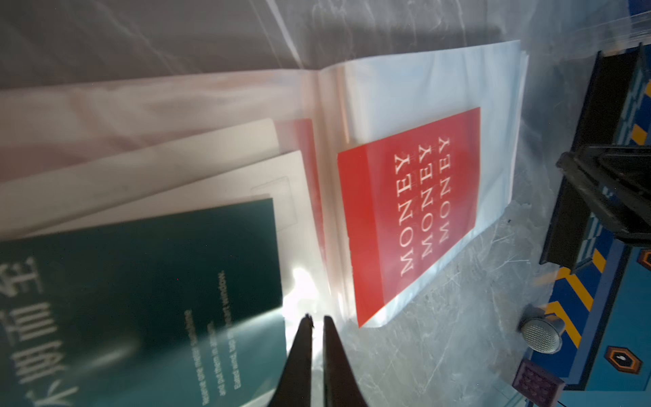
> Where along the depth axis is the spot at pixel (x=486, y=378), counting from the camera? Use a full sentence.
The spot at pixel (x=486, y=378) sits 14.0 inches from the camera.
> Checking: how far is the spot at pixel (x=422, y=102) from my camera right now? Use a full sentence.
The distance from the camera to the spot at pixel (x=422, y=102) is 5.0 inches.
> What's the camera's distance to the spot at pixel (x=394, y=271)? Use a full sentence.
As far as I can tell, the spot at pixel (x=394, y=271) is 5.4 inches from the camera.
> Which is at less depth: the spot at pixel (x=83, y=62) or the spot at pixel (x=484, y=114)? Use a full sentence.
Comparing the spot at pixel (x=83, y=62) and the spot at pixel (x=484, y=114), the smaller distance from the camera belongs to the spot at pixel (x=83, y=62).
> Tell me how far into the scene the spot at pixel (x=361, y=42) sits, measured from the camera. Use a full sentence.
The distance from the camera to the spot at pixel (x=361, y=42) comes out to 4.8 inches.
> How far is the spot at pixel (x=422, y=102) away from the spot at pixel (x=486, y=378)? Use a full sentence.
The segment joining the spot at pixel (x=422, y=102) and the spot at pixel (x=486, y=378) has a length of 17.2 inches.
